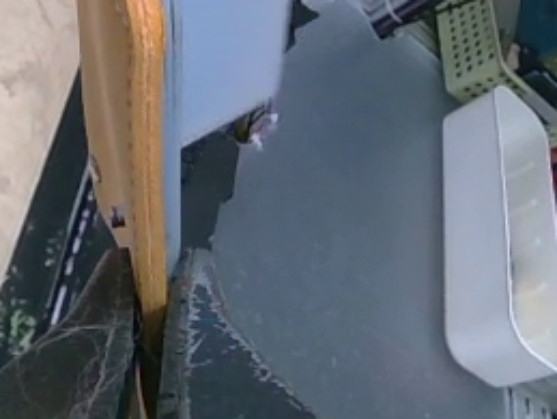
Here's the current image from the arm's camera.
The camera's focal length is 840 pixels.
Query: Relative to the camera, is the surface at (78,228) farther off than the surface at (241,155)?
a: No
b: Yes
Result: a: No
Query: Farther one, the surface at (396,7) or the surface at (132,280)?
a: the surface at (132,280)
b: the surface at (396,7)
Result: b: the surface at (396,7)
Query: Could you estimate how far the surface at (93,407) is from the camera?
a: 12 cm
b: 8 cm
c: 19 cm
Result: b: 8 cm
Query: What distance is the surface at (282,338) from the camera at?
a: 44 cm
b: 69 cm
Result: b: 69 cm
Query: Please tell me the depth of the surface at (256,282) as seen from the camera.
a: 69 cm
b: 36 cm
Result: a: 69 cm
